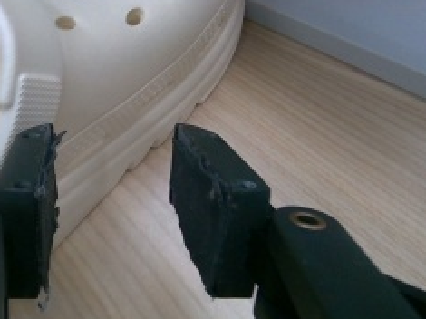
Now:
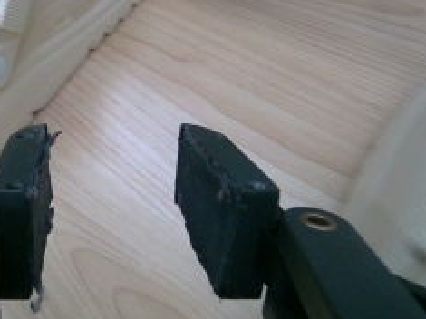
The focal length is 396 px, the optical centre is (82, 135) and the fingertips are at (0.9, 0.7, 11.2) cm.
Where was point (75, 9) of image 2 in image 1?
[114, 128]
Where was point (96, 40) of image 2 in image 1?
[138, 158]
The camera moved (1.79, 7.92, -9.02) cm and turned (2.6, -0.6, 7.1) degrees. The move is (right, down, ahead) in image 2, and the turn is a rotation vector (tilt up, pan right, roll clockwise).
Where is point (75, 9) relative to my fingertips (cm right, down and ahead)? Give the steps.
In image 1: (114, 128)
Lens distortion: small
Without the rotation = (114, 128) rotated by (-2.6, 0.6, -7.1) degrees = (118, 142)
Parallax in y = 142 - 9 = 133 px
Pixels from centre = 142 - 135 = 7 px
Depth = (focal length * move down - pixels from centre * move ahead) / parallax = (396 * 7.92 - 7 * (-9.02)) / 133 = (3136.32 - (-63.14)) / 133 = 3199.46 / 133 = 24.1 cm
Right of the camera = (x - centre x) * depth / focal length = (75 - 82) * 24.1 / 396 = -0.4 cm
Down from the camera = (y - centre y) * depth / focal length = (9 - 135) * 24.1 / 396 = -7.7 cm
From the fingertips = (right, down, depth) - fingertips = (-0.4, -7.7, 24.1) - (0.9, 0.7, 11.2) = (-1.3, -8.4, 12.9) cm
Between the fingers? no
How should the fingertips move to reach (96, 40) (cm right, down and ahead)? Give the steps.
In image 1: (138, 158)
Lens distortion: small
Without the rotation = (138, 158) rotated by (-2.6, 0.6, -7.1) degrees = (146, 169)
Parallax in y = 169 - 40 = 129 px
Pixels from centre = 169 - 135 = 34 px
Depth = (focal length * move down - pixels from centre * move ahead) / parallax = (396 * 7.92 - 34 * (-9.02)) / 129 = (3136.32 - (-306.68)) / 129 = 3443 / 129 = 26.7 cm
Right of the camera = (x - centre x) * depth / focal length = (96 - 82) * 26.7 / 396 = 0.9 cm
Down from the camera = (y - centre y) * depth / focal length = (40 - 135) * 26.7 / 396 = -6.4 cm
From the fingertips = (right, down, depth) - fingertips = (0.9, -6.4, 26.7) - (0.9, 0.7, 11.2) = (0.0, -7.1, 15.5) cm
Between the fingers? no
